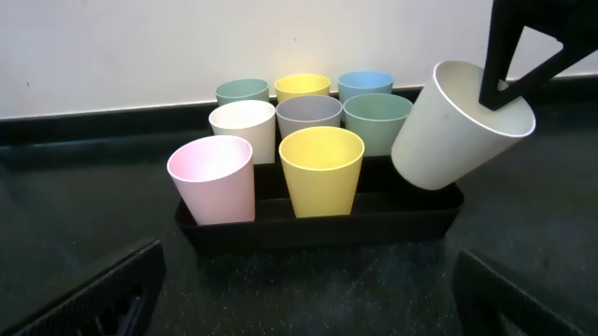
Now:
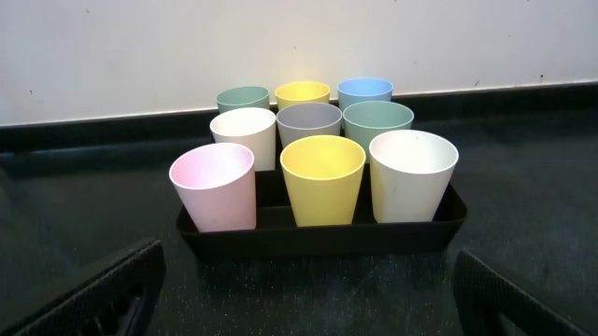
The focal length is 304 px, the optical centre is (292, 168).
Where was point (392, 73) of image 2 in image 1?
[393, 65]
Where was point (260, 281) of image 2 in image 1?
[259, 273]
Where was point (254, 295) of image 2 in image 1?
[253, 287]
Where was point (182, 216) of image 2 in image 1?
[181, 209]
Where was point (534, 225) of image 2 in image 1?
[534, 217]
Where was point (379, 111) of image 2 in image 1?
[379, 103]
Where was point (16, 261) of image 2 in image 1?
[15, 254]
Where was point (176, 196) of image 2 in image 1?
[174, 189]
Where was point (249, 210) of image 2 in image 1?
[247, 202]
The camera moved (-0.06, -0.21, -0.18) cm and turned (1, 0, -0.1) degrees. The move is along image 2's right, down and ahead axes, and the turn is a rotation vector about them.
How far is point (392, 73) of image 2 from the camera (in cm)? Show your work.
In image 1: (393, 65)
Lens distortion: small
Corrected for the turn = (393, 65) rotated by (-1, 0, 0.1) degrees = (393, 71)
Shift in y = 71 − 73 = -2 px, too small to triangulate
Depth by eye ≈ 51.0 cm
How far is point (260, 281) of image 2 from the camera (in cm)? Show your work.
In image 1: (259, 273)
Lens distortion: small
Corrected for the turn = (259, 273) rotated by (-1, 0, 0.1) degrees = (259, 279)
Shift in y = 279 − 281 = -2 px, too small to triangulate
Depth by eye ≈ 27.7 cm
